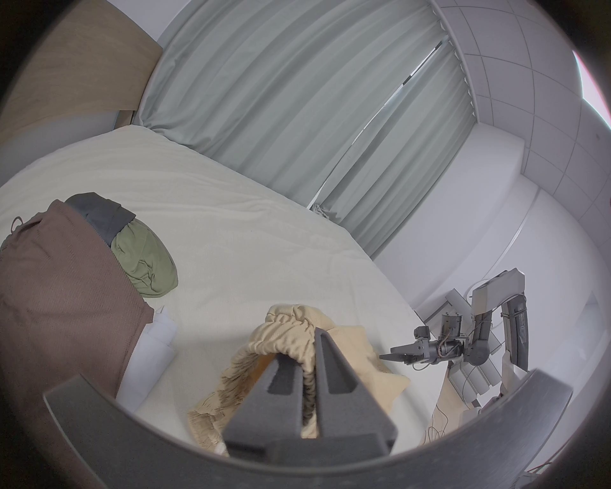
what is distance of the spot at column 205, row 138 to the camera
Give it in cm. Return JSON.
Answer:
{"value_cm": 78.7}
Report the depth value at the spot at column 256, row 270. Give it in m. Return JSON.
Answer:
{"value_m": 0.396}
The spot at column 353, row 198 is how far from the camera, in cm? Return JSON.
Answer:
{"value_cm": 150.4}
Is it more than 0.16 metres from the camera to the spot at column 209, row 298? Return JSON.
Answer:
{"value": true}
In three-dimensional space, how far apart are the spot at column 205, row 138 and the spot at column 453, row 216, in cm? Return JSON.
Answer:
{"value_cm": 263.4}
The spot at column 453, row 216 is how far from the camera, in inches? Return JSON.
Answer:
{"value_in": 64.6}
